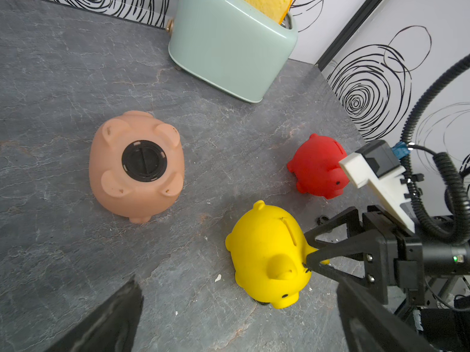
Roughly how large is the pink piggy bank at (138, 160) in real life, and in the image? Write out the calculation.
Physical span ≈ 10.7 cm
Opposite edges: (113, 212), (159, 120)
Span in pixels = √((159 − 113)² + (212 − 120)²) = 103 px
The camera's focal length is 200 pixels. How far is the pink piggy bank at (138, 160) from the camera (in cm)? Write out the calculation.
Distance from the camera = focal length × physical span / span in pixels = 200 × 10.7 / 103 = 20.8 cm
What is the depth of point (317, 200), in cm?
45.0
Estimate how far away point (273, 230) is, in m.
0.248
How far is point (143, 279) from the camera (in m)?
0.247
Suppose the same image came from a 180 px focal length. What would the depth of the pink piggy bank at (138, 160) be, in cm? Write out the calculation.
Distance from the camera = focal length × physical span / span in pixels = 180 × 10.7 / 103 = 18.7 cm
